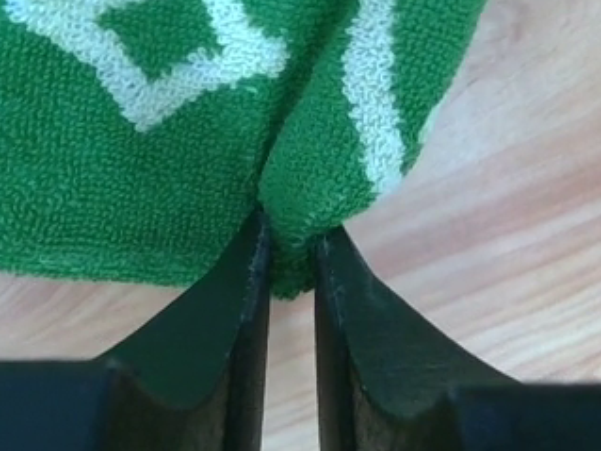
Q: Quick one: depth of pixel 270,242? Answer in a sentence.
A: From the viewpoint of this photo, pixel 270,242 is 13.7 centimeters away.
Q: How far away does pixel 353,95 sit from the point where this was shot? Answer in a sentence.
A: In this image, the depth of pixel 353,95 is roughly 13.2 centimeters.
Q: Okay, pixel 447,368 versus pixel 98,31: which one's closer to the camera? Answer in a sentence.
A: Of pixel 98,31 and pixel 447,368, the one nearer the lens is pixel 447,368.
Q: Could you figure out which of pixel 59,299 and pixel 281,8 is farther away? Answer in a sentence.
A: Between pixel 59,299 and pixel 281,8, the object deeper in the scene is pixel 59,299.
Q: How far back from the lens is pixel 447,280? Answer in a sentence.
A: Pixel 447,280 has a depth from the camera of 17.0 centimeters.
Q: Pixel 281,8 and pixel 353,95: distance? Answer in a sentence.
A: Taking depth into account, pixel 281,8 and pixel 353,95 are 2.2 centimeters apart.
